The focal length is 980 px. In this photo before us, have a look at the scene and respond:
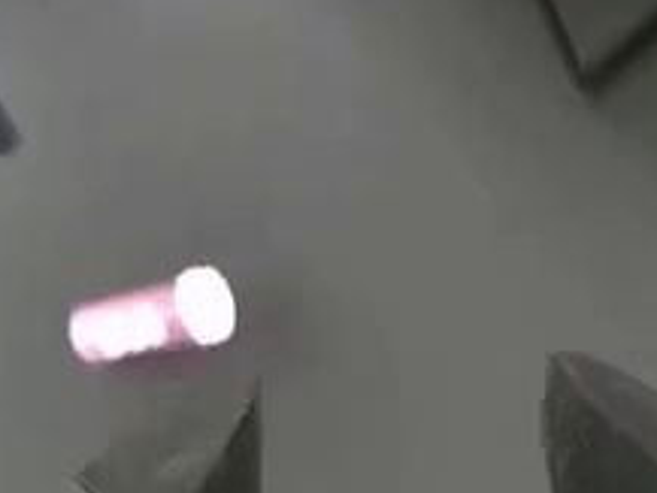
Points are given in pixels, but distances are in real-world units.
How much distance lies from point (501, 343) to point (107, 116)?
22.9 centimetres

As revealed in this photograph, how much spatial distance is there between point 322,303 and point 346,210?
0.038 metres

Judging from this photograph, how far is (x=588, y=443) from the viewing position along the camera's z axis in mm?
92

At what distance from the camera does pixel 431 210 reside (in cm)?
35.7

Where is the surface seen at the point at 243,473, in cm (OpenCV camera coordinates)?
(-0.8, 2.0, 8.7)

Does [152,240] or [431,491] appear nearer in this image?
[431,491]

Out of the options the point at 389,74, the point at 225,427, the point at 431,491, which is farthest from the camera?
the point at 389,74

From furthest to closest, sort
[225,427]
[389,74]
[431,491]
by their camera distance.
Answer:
[389,74] → [431,491] → [225,427]

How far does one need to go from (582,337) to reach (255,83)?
185mm

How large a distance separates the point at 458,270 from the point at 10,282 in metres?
0.214

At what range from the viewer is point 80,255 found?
42.8 cm

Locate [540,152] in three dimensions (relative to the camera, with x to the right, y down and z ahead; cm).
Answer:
(7.4, -3.3, 34.6)

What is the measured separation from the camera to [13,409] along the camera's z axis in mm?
410

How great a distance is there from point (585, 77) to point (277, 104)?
130mm

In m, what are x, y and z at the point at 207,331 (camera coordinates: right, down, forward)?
(-0.045, 0.031, 0.363)

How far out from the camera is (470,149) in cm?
35.9

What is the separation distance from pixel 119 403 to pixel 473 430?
0.146 meters

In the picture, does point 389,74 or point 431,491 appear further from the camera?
point 389,74

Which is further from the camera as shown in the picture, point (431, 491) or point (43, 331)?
point (43, 331)

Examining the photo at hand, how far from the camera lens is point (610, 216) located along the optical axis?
324 millimetres

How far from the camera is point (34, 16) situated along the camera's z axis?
0.516m

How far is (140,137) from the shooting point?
441 mm

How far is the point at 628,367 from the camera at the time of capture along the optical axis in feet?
0.991
